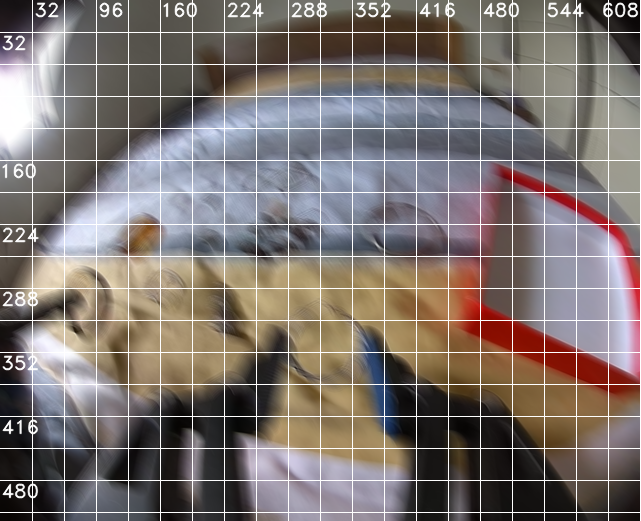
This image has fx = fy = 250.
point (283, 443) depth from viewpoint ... 4.9 in
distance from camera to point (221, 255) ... 9.6 in
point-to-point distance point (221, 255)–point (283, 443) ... 7.5 in
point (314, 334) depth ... 6.7 in
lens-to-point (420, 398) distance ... 2.7 in
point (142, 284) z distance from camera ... 8.9 in
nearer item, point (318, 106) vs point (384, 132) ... point (384, 132)
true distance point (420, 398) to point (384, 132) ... 17.6 in
